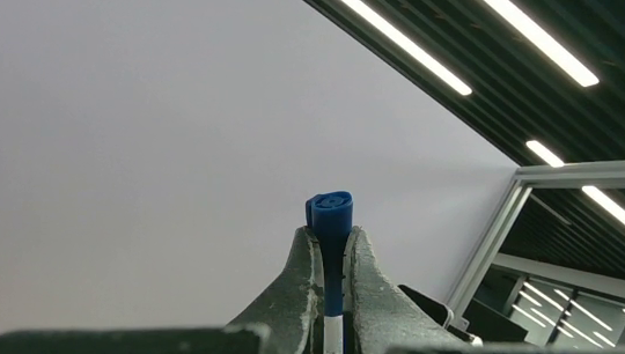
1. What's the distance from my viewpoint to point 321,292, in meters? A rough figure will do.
0.10 m
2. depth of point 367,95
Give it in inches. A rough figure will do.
35 in
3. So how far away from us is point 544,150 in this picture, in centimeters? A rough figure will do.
323 cm
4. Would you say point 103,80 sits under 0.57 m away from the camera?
no
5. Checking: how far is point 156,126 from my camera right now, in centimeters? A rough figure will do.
80 cm
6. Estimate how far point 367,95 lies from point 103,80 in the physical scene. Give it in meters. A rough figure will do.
0.43 m
